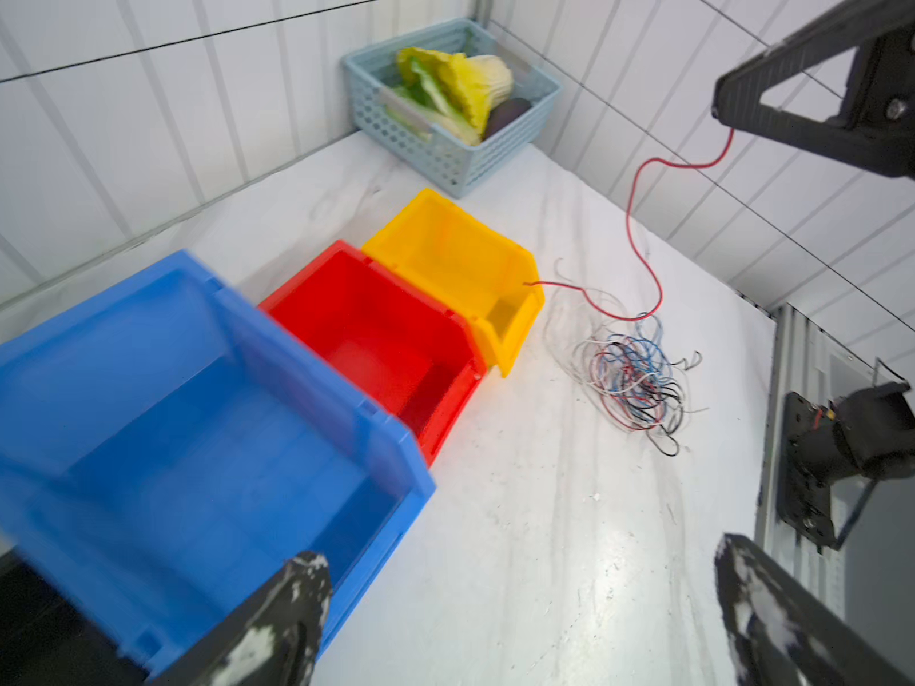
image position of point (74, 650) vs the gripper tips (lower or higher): lower
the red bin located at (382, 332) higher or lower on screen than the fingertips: higher
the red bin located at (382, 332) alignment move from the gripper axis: left 12.1 cm and down 8.4 cm
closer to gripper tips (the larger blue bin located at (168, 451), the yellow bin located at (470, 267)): the larger blue bin
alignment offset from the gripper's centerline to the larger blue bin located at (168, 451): left 25.7 cm and down 11.7 cm
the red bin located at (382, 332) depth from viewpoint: 40.4 cm
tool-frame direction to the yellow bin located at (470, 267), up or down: down
